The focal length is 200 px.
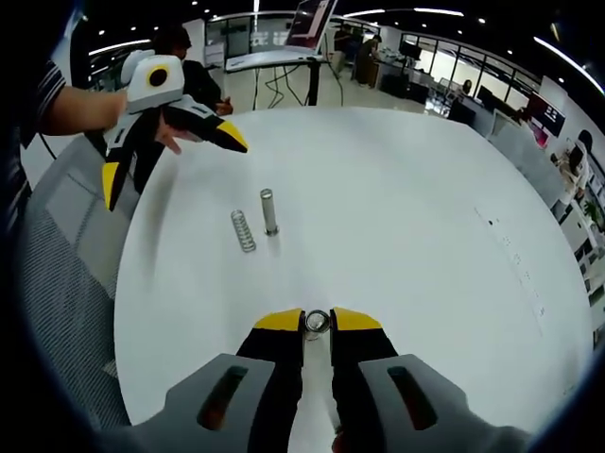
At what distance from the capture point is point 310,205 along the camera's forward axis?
0.252m

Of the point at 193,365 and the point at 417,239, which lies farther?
the point at 417,239

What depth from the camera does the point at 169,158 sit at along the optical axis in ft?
1.060

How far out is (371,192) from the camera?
0.276m

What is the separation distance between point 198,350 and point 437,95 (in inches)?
225.67

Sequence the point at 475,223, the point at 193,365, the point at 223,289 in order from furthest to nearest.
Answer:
the point at 475,223
the point at 223,289
the point at 193,365

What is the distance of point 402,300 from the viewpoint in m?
0.176

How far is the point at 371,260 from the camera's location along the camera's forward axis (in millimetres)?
205

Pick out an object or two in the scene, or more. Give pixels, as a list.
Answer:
- metal ring (317, 321)

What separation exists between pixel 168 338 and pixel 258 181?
23.3 centimetres

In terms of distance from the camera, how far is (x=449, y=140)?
1.555 feet

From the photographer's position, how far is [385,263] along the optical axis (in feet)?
0.665

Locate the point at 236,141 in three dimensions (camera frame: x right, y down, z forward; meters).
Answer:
(-0.082, -0.091, 0.199)

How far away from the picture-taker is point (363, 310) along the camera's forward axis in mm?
169

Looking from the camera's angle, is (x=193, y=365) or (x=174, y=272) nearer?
(x=193, y=365)

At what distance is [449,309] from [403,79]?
5301 mm

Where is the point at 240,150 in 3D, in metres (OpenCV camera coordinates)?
(-0.079, -0.082, 0.207)

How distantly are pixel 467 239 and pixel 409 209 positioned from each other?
10.7cm
